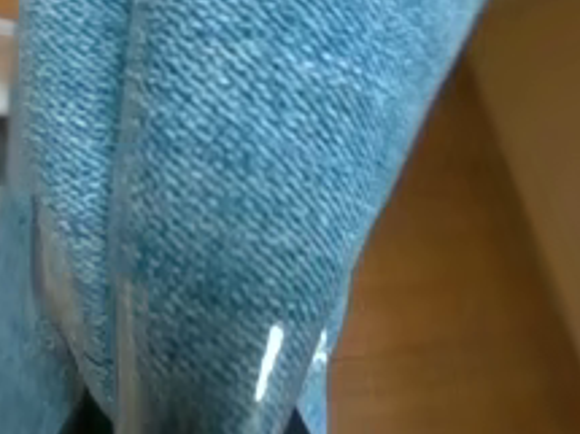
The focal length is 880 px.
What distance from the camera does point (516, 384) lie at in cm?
86.1

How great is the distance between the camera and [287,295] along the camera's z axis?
0.07 m

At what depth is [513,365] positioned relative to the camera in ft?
2.85

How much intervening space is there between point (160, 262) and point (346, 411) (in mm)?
617

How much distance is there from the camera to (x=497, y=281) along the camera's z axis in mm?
907

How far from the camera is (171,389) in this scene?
6.8 cm

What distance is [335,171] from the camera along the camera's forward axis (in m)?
0.07

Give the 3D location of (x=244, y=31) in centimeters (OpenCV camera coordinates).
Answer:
(-0.3, -1.4, 6.3)

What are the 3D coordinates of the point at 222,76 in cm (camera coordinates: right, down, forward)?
(-0.5, -1.0, 6.4)

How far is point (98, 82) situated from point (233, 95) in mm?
12

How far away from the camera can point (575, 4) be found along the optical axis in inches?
38.03

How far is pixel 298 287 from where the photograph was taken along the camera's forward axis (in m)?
0.07

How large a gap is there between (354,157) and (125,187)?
0.02 metres

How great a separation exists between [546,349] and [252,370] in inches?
35.84

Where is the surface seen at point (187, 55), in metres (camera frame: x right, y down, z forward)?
(-0.008, -0.012, 0.064)

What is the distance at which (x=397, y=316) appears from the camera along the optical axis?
29.80 inches

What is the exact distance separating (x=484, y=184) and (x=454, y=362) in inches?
9.50

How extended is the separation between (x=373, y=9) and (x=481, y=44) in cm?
102.3
